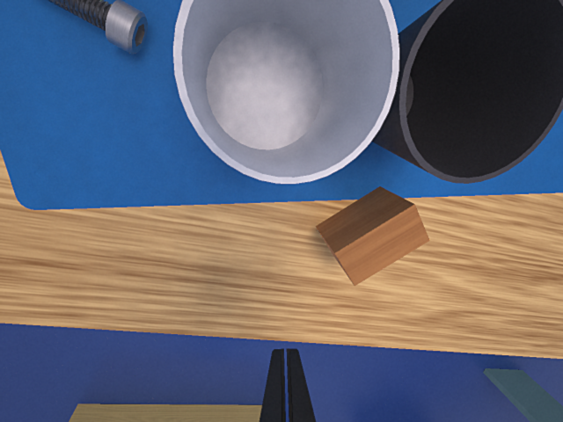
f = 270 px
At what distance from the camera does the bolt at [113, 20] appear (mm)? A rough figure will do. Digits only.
155
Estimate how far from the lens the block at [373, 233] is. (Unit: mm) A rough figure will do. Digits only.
200
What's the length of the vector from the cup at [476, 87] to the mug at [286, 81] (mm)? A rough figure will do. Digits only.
123
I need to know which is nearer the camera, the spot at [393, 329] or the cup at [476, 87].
cup at [476, 87]
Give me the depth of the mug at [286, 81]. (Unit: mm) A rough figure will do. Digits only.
199
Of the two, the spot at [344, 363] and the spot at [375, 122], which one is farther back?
spot at [344, 363]
